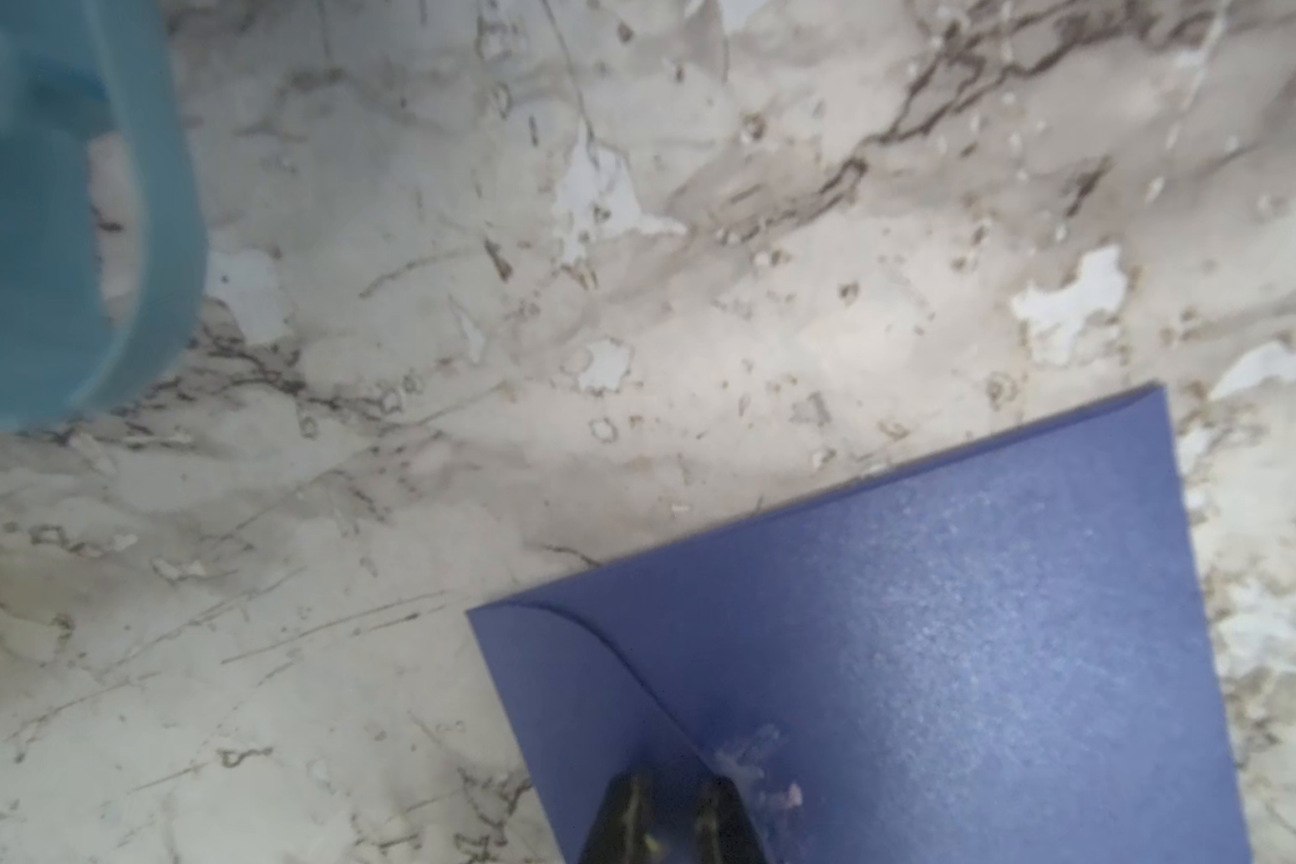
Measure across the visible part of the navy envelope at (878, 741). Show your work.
Actual size ≈ 11.2 cm
Edge pixels: (543, 805), (1215, 677)
Size in the image = sqrt((1215 - 543)^2 + (805 - 677)^2) = 684 px
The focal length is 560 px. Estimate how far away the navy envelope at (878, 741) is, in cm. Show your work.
Depth = focal length * actual size / size in the image = 560 * 11.2 / 684 = 9.2 cm
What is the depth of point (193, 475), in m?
0.10
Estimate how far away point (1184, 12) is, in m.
0.07
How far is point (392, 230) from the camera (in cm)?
9.0
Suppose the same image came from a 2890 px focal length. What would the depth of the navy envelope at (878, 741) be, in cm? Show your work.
Depth = focal length * actual size / size in the image = 2890 * 11.2 / 684 = 47.3 cm
